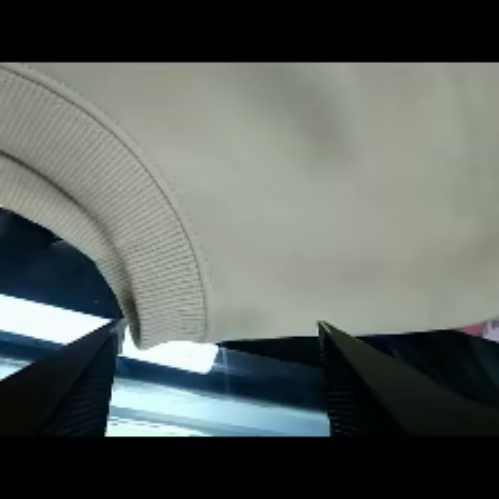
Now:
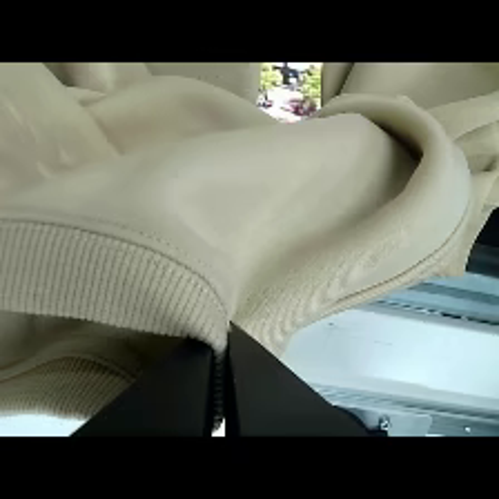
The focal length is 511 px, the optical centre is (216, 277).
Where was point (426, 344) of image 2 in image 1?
out of view
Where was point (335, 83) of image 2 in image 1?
out of view
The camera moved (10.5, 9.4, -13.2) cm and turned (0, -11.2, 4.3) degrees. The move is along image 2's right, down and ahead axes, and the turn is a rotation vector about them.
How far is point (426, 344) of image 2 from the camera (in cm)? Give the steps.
In image 1: out of view, so can't triangulate
Estimated depth ≈ 41.0 cm
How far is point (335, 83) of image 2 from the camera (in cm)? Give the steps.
In image 1: out of view, so can't triangulate
Estimated depth ≈ 31.8 cm
